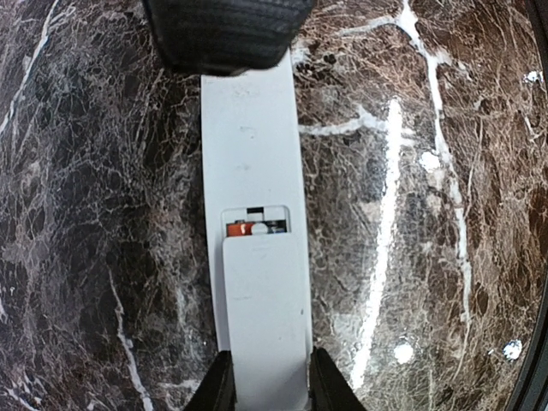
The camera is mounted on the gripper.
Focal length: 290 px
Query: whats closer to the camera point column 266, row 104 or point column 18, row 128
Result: point column 266, row 104
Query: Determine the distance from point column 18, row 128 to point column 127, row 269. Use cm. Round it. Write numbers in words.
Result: eleven centimetres
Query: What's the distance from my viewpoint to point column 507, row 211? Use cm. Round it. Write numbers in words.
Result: twelve centimetres
